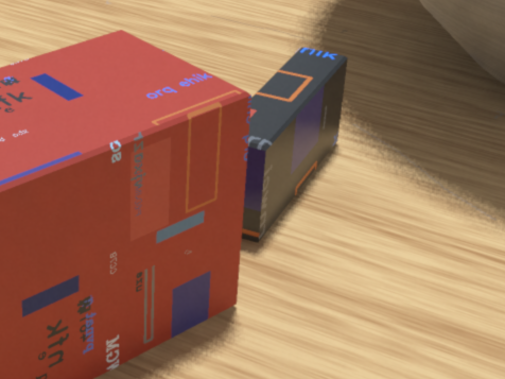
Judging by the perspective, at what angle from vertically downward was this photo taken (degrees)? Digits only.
59
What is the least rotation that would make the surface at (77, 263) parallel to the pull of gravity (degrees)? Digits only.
0
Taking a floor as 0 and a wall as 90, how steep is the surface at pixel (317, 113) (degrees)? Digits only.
90
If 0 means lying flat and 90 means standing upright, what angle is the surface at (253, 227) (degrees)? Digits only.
90
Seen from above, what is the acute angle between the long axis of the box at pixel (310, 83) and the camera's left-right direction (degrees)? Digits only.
67
